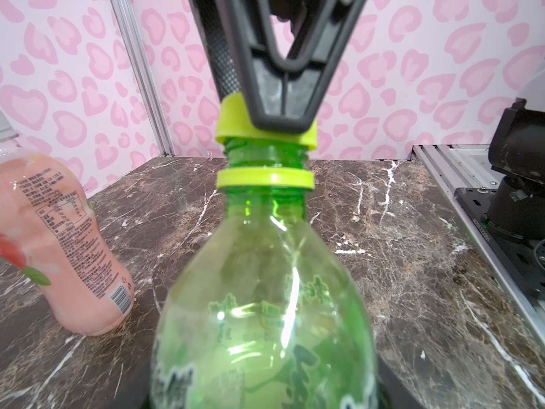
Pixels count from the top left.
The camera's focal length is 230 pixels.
Input: How do the surface at <192, 238> and the yellow-green cap located at <228, 120> compare, which is closer to the camera?
Output: the yellow-green cap located at <228, 120>
Input: Looking at this photo, is the pink bottle located at <41, 241> farther from the camera than the surface at <137, 291>? (yes/no)
Output: no
Input: Tell me: the surface at <8, 360> or the surface at <500, 206>, which is nearer the camera?
Output: the surface at <8, 360>
Input: I'm trying to figure out if the surface at <29, 374> or the surface at <461, 108> is closer to the camera. Which?
Output: the surface at <29, 374>
Input: what is distance of the surface at <458, 107> to the camera
Roughly is fine.
Output: 0.52 m
